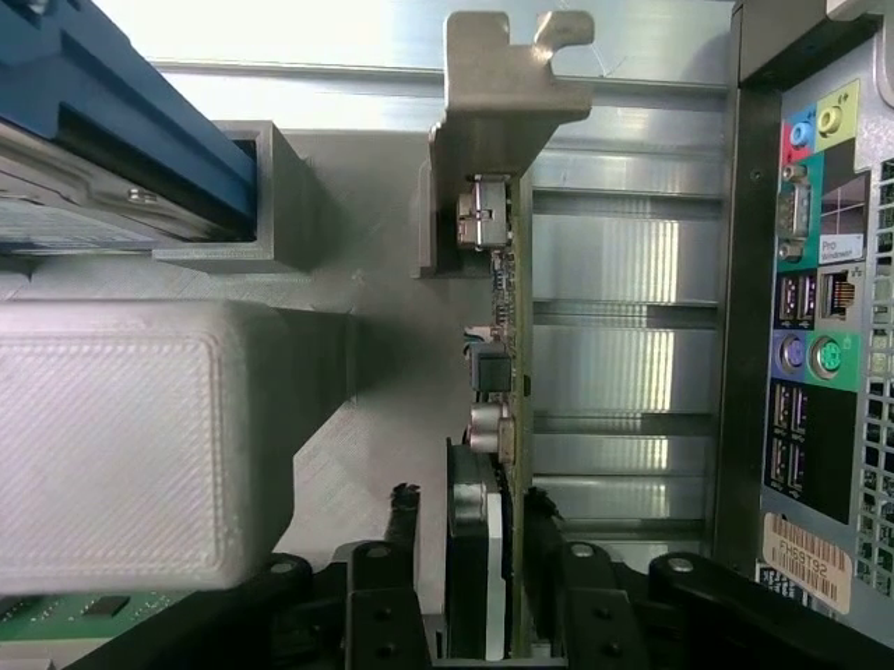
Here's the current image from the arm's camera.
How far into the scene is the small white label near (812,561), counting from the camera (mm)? 162mm.
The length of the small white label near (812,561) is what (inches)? 1.3in.
